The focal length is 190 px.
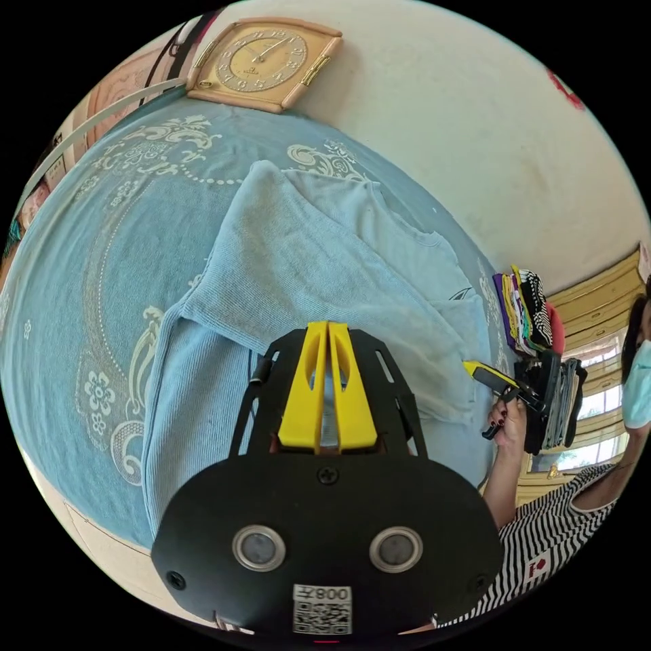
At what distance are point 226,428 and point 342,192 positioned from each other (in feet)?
1.268

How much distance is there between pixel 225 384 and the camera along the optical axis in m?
0.149

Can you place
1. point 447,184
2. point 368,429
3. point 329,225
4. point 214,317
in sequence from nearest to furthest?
point 368,429
point 214,317
point 329,225
point 447,184

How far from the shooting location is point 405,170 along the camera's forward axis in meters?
0.516

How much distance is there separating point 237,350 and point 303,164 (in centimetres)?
35.9

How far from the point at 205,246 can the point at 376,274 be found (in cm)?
22.7

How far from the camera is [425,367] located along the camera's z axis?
25.6 cm

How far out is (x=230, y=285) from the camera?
158 mm

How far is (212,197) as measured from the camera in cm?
18.3

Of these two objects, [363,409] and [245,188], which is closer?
[363,409]

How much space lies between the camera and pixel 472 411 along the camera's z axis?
0.313m

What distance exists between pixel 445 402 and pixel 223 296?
0.337 meters

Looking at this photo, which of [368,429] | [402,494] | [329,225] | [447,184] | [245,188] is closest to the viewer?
[402,494]

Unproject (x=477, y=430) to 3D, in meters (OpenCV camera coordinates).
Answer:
(0.348, 0.231, 0.322)

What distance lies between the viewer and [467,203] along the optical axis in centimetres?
56.1

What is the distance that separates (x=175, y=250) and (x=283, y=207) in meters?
0.145

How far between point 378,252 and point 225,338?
0.836 ft

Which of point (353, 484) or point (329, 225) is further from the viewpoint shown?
point (329, 225)

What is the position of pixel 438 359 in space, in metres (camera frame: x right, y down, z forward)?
(0.186, 0.047, 0.286)

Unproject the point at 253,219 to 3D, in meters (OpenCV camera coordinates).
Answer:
(-0.088, -0.133, 0.194)

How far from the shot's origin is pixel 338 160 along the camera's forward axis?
0.341 metres

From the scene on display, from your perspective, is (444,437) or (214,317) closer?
(214,317)

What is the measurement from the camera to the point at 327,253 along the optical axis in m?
0.235
